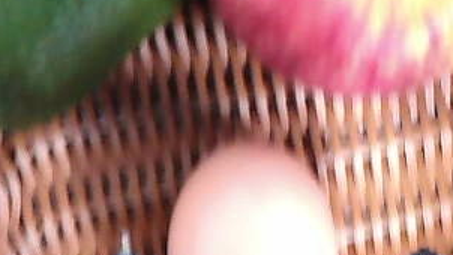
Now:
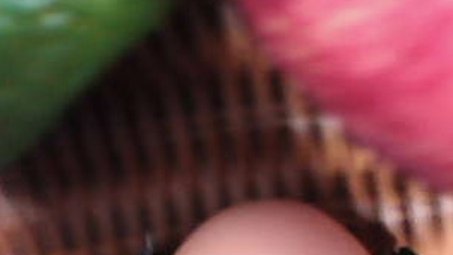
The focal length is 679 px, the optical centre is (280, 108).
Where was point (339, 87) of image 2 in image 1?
[259, 21]
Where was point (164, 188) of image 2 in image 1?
[158, 151]
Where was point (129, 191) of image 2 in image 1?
[135, 154]
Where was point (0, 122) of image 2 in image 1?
[82, 69]
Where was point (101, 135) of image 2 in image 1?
[117, 115]
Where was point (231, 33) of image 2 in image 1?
[204, 46]
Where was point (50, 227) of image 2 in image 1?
[79, 181]
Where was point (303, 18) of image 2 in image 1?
out of view
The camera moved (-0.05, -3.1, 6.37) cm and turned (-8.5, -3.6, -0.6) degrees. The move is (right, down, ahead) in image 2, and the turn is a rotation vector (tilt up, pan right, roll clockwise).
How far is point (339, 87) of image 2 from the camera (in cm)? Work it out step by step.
Same point in image 1: (259, 21)
Lens distortion: small
With the camera's turn undone = (259, 21) rotated by (8.5, 3.6, 0.6) degrees = (303, -84)
Shift in y = -84 - 87 = -171 px
Pixels from centre = -84 - 108 = -192 px
Depth = (focal length * move down - pixels from centre * move ahead) / shift = (679 * (-3.1) - (-192) * 6.37) / (-171) = (-2104.9 - (-1223.04)) / (-171) = -881.86 / (-171) = 5.2 cm
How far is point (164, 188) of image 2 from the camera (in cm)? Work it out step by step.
Same point in image 1: (158, 151)
Lens distortion: small
With the camera's turn undone = (158, 151) rotated by (8.5, 3.6, 0.6) degrees = (202, 49)
Shift in y = 49 - 188 = -139 px
Pixels from centre = 49 - 108 = -59 px
Depth = (focal length * move down - pixels from centre * move ahead) / shift = (679 * (-3.1) - (-59) * 6.37) / (-139) = (-2104.9 - (-375.83)) / (-139) = -1729.07 / (-139) = 12.4 cm
